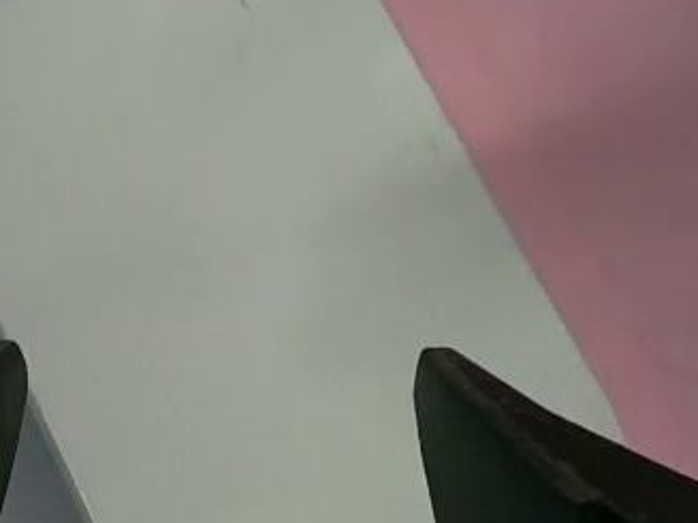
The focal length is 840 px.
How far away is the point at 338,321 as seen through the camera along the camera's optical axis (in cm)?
31.5

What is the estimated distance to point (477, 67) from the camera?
265 mm

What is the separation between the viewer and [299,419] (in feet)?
1.101

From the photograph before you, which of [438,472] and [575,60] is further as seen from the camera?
[575,60]

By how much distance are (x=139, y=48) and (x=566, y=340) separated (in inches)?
7.37

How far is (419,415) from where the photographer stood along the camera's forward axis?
0.149m

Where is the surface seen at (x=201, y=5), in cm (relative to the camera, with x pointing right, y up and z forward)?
(-5.3, 9.2, 29.7)

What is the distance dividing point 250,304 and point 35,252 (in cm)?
11.4

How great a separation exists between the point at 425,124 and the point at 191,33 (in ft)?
0.311

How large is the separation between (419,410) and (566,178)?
0.450ft

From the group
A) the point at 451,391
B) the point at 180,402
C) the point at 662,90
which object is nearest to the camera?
the point at 451,391

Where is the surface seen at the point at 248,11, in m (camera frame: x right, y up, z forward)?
(-0.035, 0.088, 0.291)

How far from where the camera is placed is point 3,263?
38.1 centimetres

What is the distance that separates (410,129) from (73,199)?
0.513 ft

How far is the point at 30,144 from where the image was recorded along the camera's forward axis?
35.1 centimetres

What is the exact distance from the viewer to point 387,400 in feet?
1.037

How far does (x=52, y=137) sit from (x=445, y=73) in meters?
0.173

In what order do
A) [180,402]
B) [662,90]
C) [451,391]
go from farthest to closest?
[180,402] > [662,90] > [451,391]

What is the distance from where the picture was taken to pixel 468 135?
27.3cm

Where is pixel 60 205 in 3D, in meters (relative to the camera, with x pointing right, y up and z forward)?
(-0.126, 0.024, 0.354)

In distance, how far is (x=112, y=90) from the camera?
324 mm

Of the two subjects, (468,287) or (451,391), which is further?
(468,287)

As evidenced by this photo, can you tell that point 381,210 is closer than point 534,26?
No
